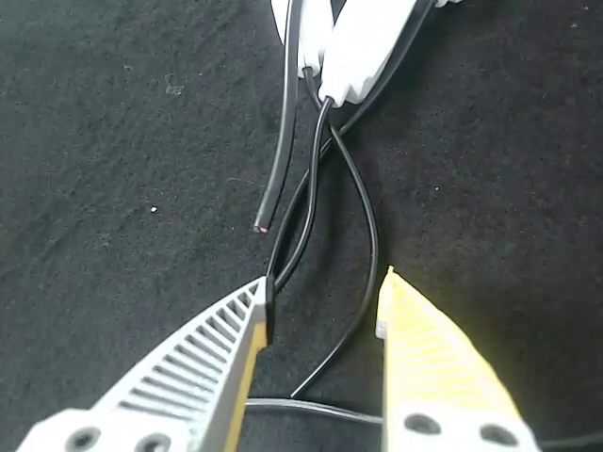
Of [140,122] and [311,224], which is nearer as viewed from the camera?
[311,224]

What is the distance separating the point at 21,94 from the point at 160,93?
0.078 meters

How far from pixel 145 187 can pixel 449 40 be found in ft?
0.442

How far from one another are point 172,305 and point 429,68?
13.4 cm

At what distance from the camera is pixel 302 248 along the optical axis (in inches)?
6.17

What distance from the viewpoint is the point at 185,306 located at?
16.6 centimetres

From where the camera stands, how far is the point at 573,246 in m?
0.138

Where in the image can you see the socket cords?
(312, 201)

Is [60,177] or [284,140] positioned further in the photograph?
[60,177]

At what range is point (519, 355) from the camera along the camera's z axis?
13.4 cm

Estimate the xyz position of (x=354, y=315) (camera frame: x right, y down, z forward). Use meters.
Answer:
(0.022, 0.033, 0.149)

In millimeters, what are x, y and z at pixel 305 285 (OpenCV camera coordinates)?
(5, 24, 156)

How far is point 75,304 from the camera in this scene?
17.8cm

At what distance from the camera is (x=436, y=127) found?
0.157m

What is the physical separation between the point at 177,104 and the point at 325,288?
0.338ft

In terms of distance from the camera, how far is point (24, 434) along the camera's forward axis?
17.0 cm

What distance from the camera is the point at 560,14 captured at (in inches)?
6.12

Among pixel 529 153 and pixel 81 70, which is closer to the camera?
pixel 529 153
